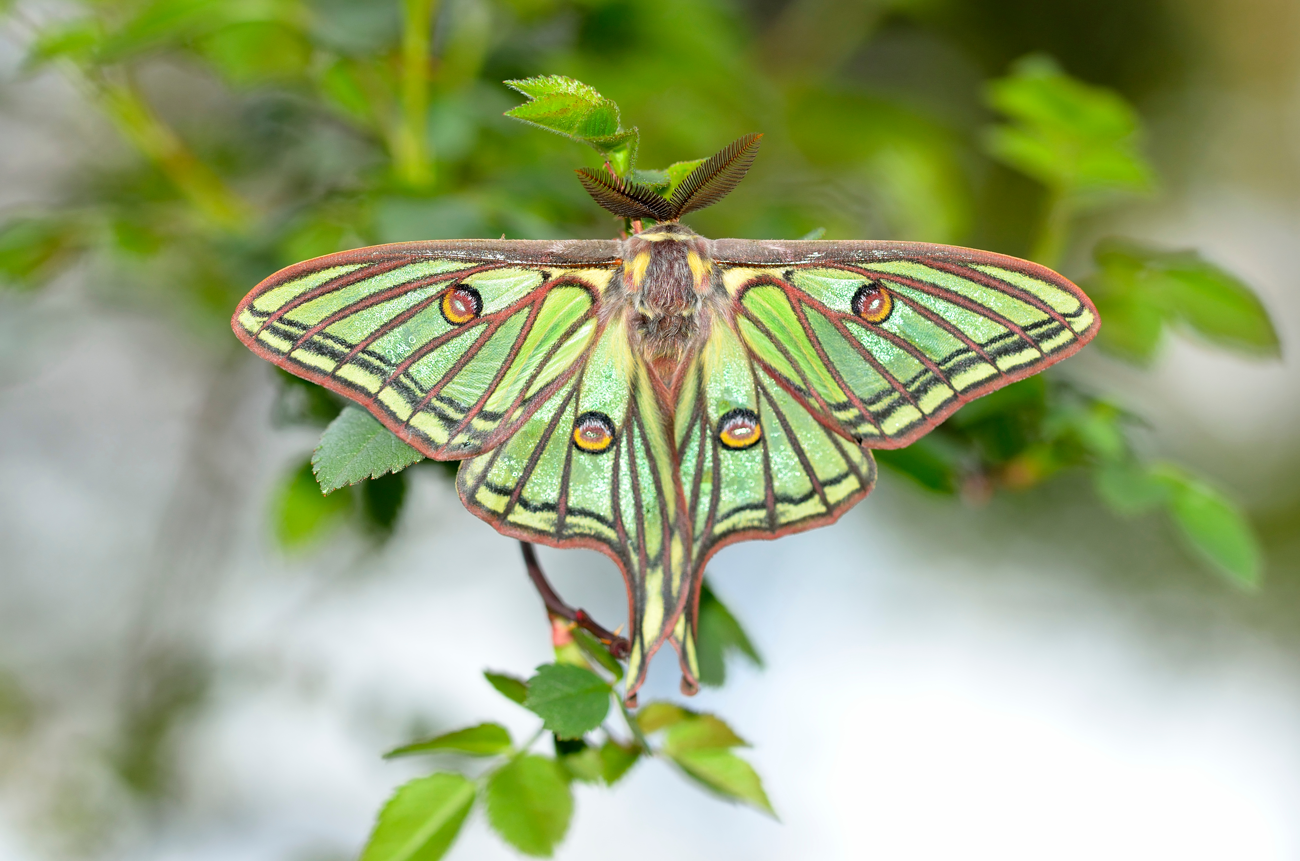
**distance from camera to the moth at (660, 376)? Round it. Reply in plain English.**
Looks like 10cm.

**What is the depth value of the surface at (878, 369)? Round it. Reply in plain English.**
Maybe 9cm.

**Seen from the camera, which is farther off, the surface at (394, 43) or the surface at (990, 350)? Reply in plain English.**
That's the surface at (394, 43).

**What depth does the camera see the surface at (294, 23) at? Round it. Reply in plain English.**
Maybe 13cm.

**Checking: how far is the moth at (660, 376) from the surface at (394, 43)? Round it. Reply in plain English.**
The distance is about 6cm.

